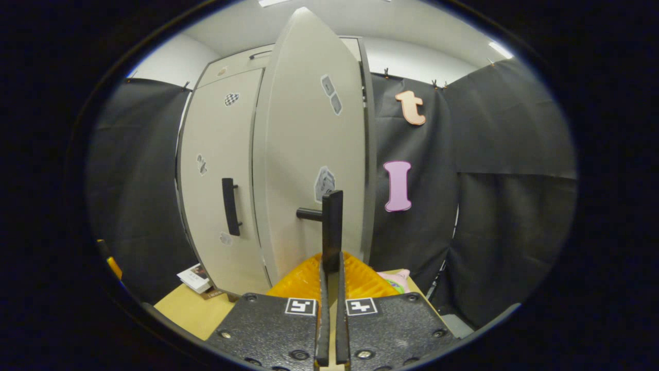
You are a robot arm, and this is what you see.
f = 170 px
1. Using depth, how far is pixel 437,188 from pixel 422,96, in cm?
About 71.0 centimetres.
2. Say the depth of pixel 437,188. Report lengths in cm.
The depth is 86.9 centimetres.
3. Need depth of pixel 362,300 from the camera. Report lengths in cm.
Close to 6.2 centimetres.
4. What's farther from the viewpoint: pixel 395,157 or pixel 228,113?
Pixel 395,157, I'd say.
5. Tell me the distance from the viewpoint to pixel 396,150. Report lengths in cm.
Somewhere near 85.2 centimetres.
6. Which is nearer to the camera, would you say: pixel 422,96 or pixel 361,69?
Should be pixel 361,69.
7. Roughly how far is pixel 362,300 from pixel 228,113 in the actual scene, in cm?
Around 45.2 centimetres.
